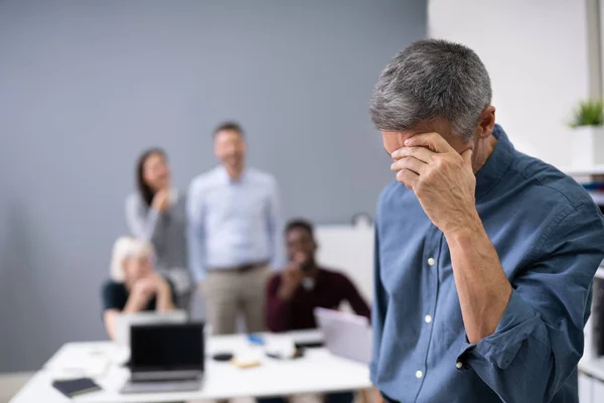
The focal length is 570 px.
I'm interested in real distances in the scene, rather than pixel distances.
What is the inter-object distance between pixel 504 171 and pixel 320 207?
3624 millimetres

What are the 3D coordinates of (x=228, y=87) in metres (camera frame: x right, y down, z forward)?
(-0.59, -0.91, 4.51)

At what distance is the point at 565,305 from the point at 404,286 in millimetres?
366

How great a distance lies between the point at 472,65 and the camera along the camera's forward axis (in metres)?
0.91

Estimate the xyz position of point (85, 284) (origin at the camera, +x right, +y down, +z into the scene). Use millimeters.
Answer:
(-1663, 637, 4348)

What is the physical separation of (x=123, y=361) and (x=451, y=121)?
2.09 m

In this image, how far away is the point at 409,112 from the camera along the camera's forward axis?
89cm

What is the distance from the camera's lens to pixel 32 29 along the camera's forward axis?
14.0ft

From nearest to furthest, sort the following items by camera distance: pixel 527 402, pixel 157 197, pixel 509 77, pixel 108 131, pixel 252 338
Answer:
1. pixel 527 402
2. pixel 509 77
3. pixel 252 338
4. pixel 157 197
5. pixel 108 131

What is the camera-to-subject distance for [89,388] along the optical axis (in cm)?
215

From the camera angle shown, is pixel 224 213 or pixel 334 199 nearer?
pixel 224 213

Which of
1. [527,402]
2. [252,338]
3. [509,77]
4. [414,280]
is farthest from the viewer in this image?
[252,338]

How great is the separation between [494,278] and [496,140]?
33 cm

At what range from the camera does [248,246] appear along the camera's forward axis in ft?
12.8

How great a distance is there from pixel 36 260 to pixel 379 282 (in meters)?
3.65

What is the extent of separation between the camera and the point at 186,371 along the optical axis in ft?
7.39

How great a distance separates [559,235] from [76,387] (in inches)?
75.2

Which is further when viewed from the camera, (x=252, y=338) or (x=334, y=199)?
(x=334, y=199)

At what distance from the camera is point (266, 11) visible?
4539 millimetres

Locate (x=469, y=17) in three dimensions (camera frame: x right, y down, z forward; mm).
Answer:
(607, -666, 2055)

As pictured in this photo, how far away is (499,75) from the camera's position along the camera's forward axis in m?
1.72

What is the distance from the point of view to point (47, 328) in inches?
170

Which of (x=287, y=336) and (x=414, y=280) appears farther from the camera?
(x=287, y=336)
